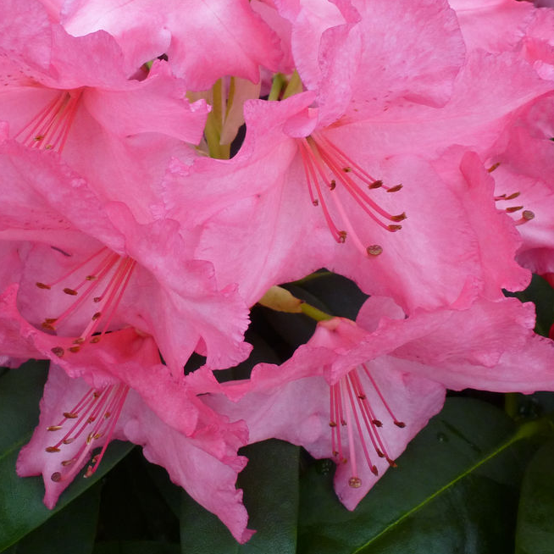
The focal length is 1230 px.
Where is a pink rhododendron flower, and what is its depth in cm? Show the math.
Position in the image: (394, 380)
Edges: (219, 412), (550, 341)
Size in the image = sqrt((550 - 219)^2 + (412 - 341)^2) = 339 px
Actual size ≈ 7.2 cm
Distance from the camera = focal length * actual size / size in the image = 1230 * 7.2 / 339 = 26.1 cm
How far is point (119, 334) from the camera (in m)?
0.265
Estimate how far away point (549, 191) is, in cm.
26.2
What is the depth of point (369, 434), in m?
0.277
